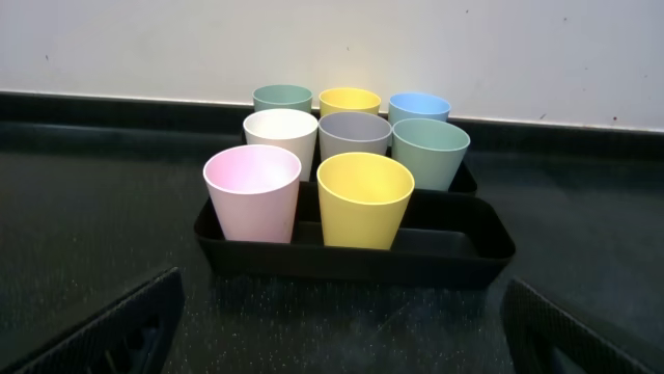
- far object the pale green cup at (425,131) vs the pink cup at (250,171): The pale green cup.
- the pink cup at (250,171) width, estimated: 6.6 cm.
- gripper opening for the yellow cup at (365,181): 6.8 cm.
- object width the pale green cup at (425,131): 6.9 cm.
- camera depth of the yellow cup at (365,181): 30.6 cm.
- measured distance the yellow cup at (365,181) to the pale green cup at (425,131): 11.5 cm.
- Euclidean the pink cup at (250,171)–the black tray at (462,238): 21.9 cm.
